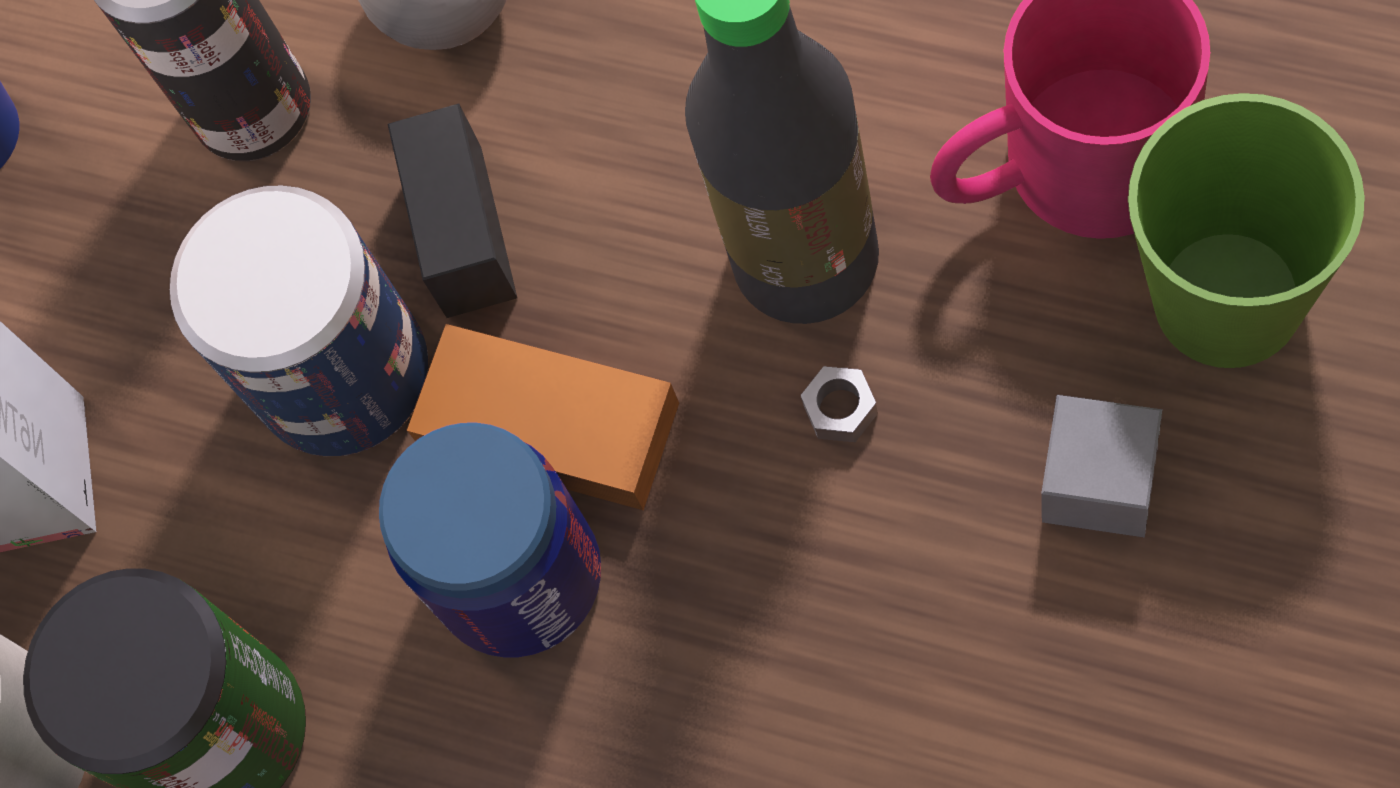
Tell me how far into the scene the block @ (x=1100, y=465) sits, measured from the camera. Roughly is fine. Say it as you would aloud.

ninety-four centimetres

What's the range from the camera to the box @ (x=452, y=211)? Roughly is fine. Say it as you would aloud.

one hundred centimetres

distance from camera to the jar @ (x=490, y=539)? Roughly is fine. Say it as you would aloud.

ninety centimetres

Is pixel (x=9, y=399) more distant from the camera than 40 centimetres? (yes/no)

yes

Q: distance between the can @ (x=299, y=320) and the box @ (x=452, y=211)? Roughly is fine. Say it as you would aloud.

ten centimetres

